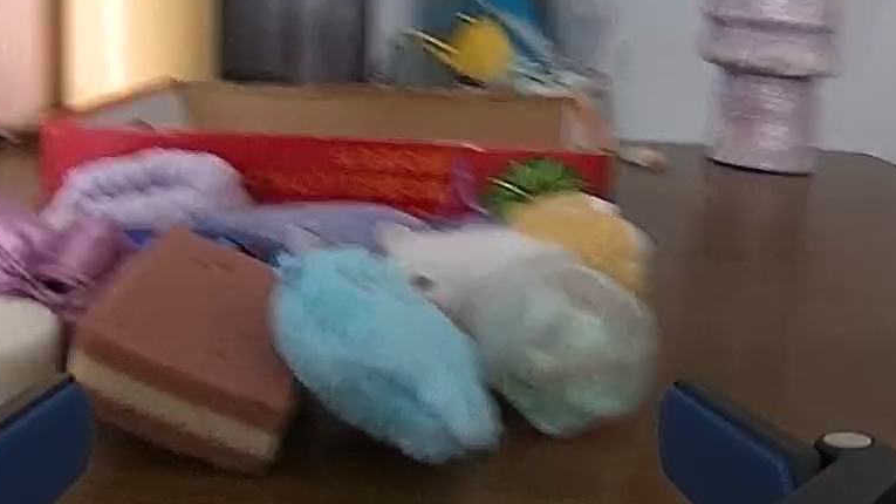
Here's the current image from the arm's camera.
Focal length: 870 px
**Question:** How far apart are the pink sponge block located at (x=171, y=355) and the box located at (x=411, y=149) in real space, point to point?
Options: 151 millimeters | 230 millimeters
**Answer:** 230 millimeters

**Question:** Edge to edge, how wide is the pink sponge block located at (x=171, y=355)?
Options: 297 millimeters | 72 millimeters | 146 millimeters | 35 millimeters
**Answer:** 72 millimeters

**Question:** Depth estimate for the pink sponge block located at (x=171, y=355), please.
Options: 431 millimeters | 263 millimeters | 706 millimeters | 160 millimeters
**Answer:** 263 millimeters

**Question:** The box located at (x=411, y=149) — depth?
Options: 1018 millimeters | 466 millimeters
**Answer:** 466 millimeters

